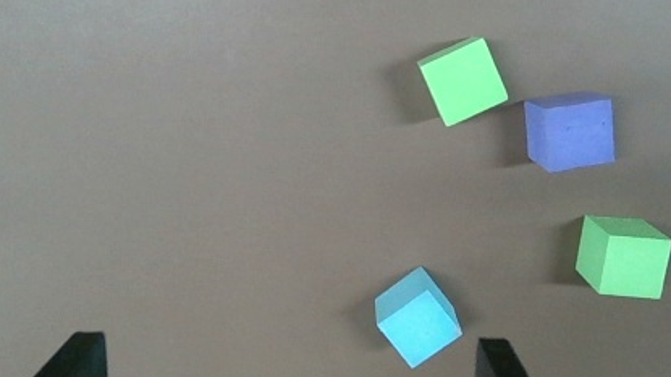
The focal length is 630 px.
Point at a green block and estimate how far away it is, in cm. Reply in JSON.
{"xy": [461, 73], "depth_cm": 55.9}
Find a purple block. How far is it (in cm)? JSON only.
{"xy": [569, 125], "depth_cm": 56.7}
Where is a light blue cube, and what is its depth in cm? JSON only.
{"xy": [417, 321], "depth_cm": 60.4}
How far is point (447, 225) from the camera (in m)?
0.65
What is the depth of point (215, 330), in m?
0.68
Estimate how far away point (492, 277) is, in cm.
65.8
